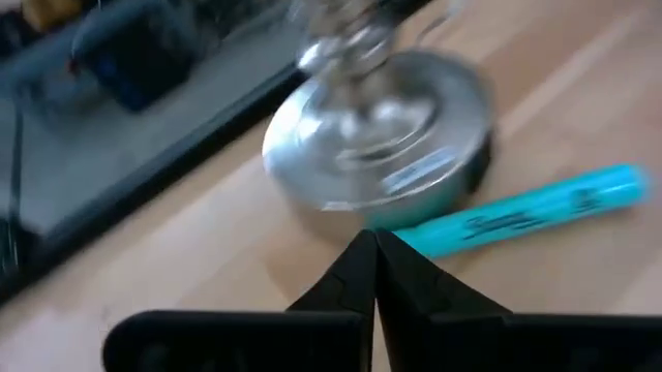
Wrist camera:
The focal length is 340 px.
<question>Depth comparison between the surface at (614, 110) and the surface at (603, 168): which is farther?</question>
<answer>the surface at (614, 110)</answer>
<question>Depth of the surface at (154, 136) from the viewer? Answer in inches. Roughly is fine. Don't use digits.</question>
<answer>sixty-two inches</answer>
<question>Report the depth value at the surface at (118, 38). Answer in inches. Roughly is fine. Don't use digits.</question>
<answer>fifty-seven inches</answer>
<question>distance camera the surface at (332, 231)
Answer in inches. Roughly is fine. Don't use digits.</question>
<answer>seven inches</answer>
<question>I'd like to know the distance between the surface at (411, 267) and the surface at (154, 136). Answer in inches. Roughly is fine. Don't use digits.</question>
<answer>sixty-nine inches</answer>
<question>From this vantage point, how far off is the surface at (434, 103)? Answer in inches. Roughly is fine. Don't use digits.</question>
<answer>seven inches</answer>
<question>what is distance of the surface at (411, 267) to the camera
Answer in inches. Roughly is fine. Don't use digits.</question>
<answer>three inches</answer>
